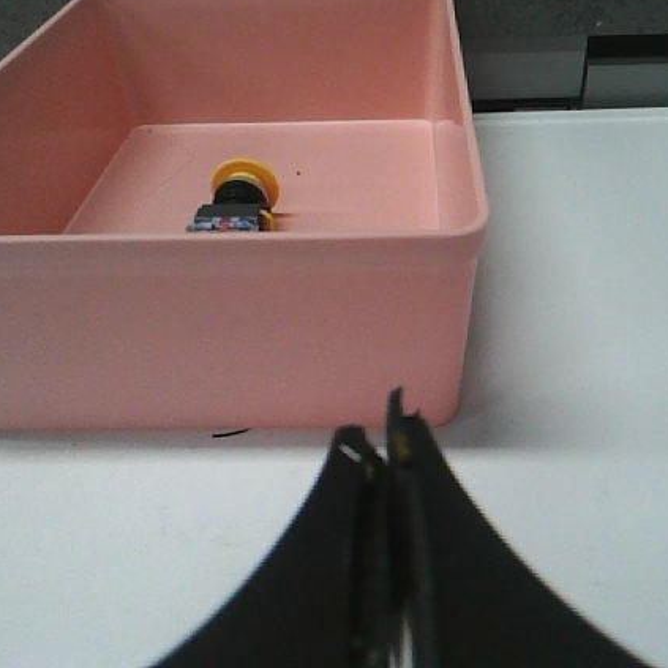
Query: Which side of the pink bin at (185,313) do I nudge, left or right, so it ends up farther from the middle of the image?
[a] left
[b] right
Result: b
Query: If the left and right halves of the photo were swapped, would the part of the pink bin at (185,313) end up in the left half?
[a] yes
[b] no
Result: b
